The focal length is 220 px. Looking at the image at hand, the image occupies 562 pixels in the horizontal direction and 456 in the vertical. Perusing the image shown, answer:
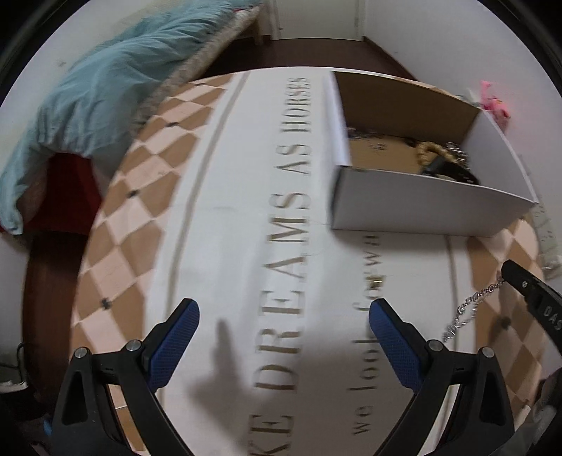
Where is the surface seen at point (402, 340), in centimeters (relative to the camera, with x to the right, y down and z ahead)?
(4.9, 4.2, 7.1)

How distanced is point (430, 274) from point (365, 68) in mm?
1638

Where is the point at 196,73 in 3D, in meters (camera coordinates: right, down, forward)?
(-0.240, -0.457, 0.430)

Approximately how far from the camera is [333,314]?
13.3 centimetres

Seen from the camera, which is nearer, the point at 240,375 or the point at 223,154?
the point at 240,375

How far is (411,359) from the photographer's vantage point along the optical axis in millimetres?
61

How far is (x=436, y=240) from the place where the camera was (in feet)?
0.48

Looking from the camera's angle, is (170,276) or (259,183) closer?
(170,276)

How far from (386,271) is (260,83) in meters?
0.30

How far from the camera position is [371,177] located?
0.10 meters

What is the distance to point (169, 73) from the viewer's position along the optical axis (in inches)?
13.18

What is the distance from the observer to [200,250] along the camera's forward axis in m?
0.16

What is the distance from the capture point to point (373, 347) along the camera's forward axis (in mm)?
121

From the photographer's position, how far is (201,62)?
437 millimetres

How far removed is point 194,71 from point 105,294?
0.58 m

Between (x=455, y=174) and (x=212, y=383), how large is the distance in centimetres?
26.7

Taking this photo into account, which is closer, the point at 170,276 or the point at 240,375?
the point at 240,375
